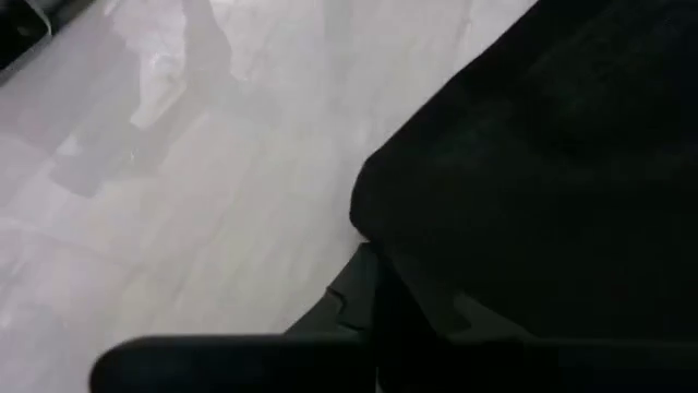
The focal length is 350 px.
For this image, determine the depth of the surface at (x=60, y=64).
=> Approximately 14.9 centimetres.
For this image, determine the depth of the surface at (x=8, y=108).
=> Approximately 13.8 centimetres.
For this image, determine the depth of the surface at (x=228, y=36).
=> Approximately 15.8 centimetres.
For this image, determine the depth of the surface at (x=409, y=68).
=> Approximately 15.1 centimetres.
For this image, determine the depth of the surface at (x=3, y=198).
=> Approximately 12.1 centimetres.
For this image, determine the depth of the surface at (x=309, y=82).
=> Approximately 14.7 centimetres.
